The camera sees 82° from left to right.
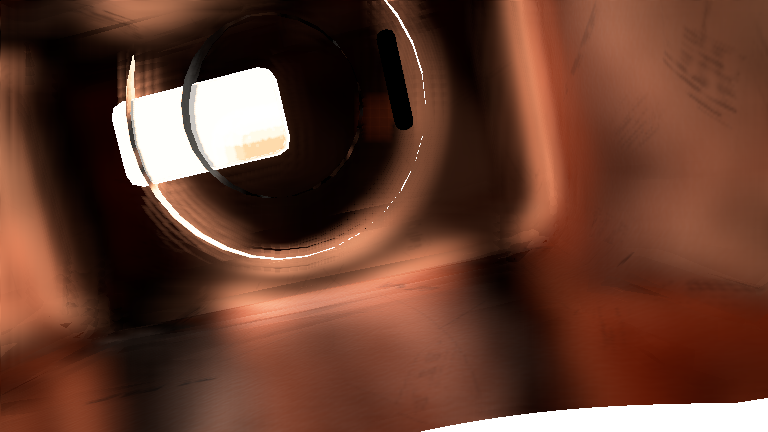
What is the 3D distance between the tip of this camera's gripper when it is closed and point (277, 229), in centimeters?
9.8

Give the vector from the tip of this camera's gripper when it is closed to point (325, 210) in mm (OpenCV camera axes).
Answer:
(-9, -15, -97)

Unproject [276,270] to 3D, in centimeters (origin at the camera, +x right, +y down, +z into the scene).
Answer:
(-1.5, 0.7, 6.1)

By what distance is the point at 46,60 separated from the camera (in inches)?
2.33

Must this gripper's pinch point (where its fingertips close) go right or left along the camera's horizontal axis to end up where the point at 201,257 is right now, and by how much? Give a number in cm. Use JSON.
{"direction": "left", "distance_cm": 2.7}

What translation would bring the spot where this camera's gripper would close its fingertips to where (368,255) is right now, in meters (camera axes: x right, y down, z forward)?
(-0.003, -0.009, -0.099)

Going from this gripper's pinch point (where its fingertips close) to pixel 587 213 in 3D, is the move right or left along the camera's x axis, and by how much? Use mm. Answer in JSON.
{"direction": "right", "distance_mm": 20}

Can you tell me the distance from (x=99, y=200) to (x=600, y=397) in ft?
0.222

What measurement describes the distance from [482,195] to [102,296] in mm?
55

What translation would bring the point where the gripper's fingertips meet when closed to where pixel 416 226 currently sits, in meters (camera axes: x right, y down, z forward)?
(0.004, -0.013, -0.099)

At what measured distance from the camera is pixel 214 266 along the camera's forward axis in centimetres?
6.3

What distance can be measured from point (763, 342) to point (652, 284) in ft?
0.034

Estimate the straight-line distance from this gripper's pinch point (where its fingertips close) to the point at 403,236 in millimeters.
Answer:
99

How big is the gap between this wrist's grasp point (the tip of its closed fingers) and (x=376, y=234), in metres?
0.099

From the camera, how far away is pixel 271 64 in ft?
0.199

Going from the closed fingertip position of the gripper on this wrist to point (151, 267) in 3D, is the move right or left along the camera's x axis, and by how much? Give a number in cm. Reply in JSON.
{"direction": "left", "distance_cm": 3.4}

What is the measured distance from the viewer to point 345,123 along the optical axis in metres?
0.061
